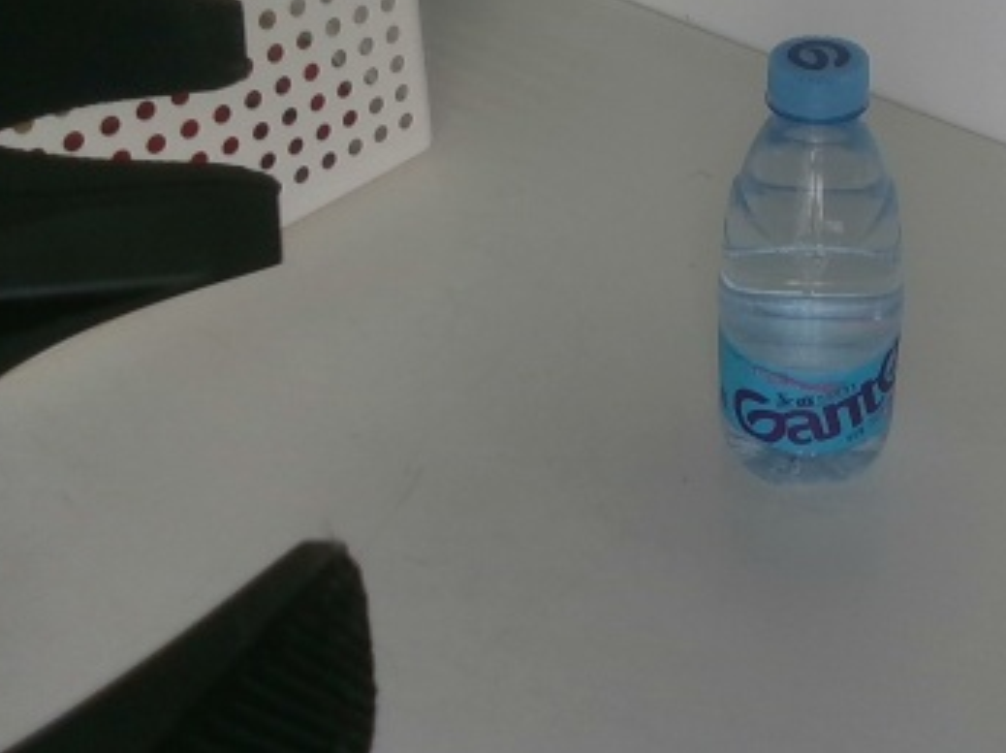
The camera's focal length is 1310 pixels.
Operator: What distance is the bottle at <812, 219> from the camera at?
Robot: 0.424 meters
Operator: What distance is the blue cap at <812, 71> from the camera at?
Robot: 0.404 meters
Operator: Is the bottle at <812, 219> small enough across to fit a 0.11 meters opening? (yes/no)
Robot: yes
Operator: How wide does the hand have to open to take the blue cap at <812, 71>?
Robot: 0.030 meters
